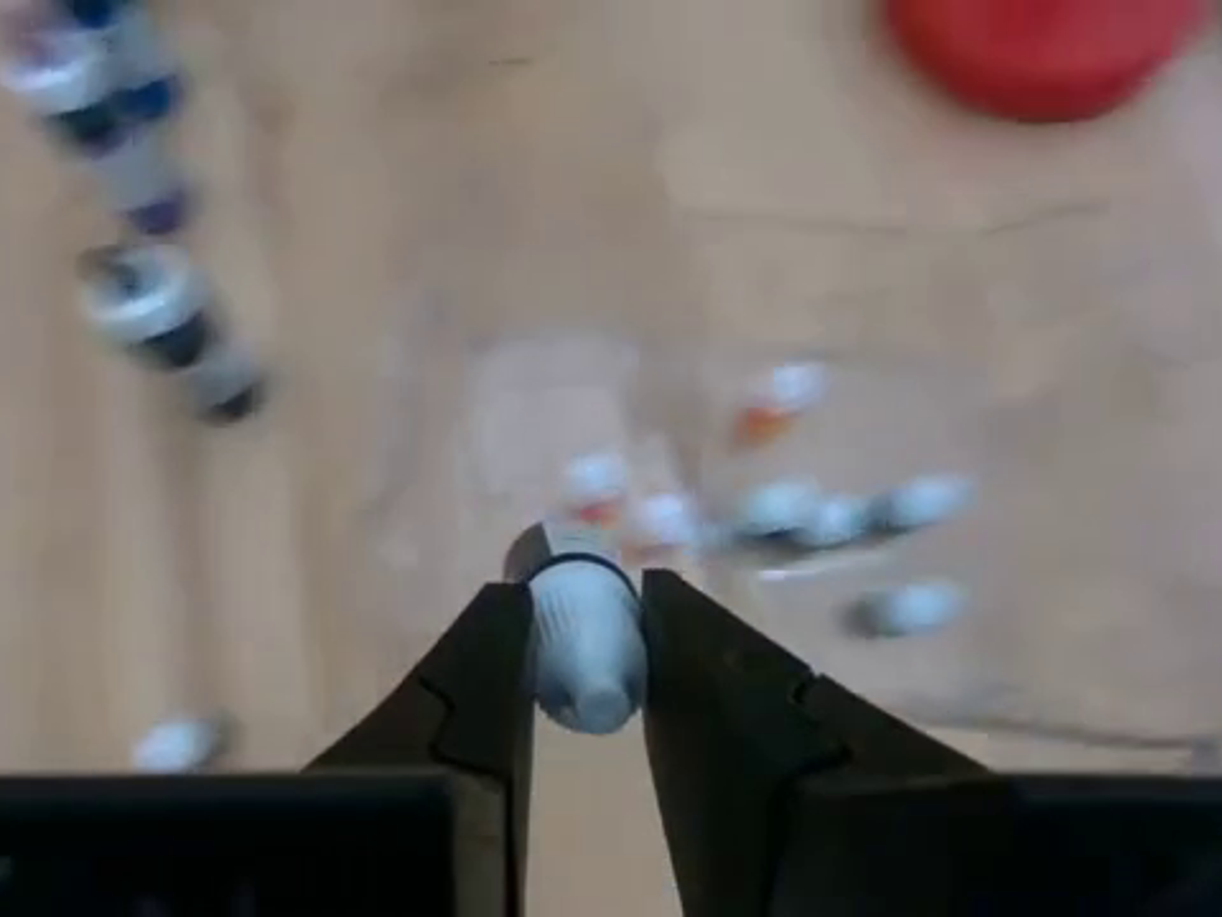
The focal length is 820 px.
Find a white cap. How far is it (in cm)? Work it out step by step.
Location: (915, 610)
Edge pixels: (859, 623), (965, 596)
Size in pixels = √((965 − 859)² + (623 − 596)²) = 109 px
True size ≈ 4.5 cm
Distance = focal length × true size ÷ size in pixels = 820 × 4.5 ÷ 109 = 33.9 cm
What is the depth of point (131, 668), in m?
0.335
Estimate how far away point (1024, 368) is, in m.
0.361
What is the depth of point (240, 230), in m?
0.397
